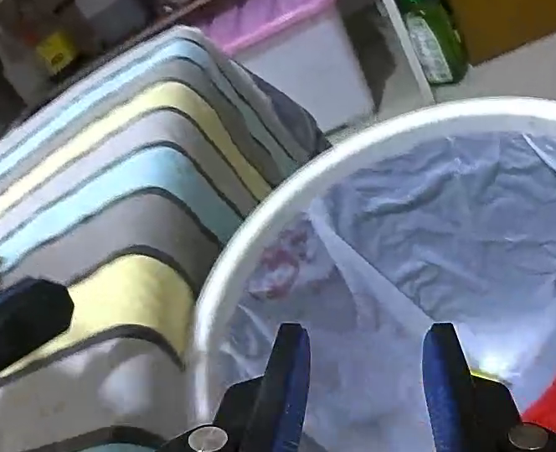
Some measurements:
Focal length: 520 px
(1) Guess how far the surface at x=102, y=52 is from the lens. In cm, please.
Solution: 127.4 centimetres
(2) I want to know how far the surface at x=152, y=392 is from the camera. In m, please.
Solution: 0.200 metres
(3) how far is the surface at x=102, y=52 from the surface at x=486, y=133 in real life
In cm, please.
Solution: 124.1 centimetres
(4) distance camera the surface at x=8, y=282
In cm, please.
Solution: 31.5 centimetres
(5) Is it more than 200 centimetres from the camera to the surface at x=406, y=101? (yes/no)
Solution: no
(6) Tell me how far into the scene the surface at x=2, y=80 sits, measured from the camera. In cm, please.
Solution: 128.6 centimetres
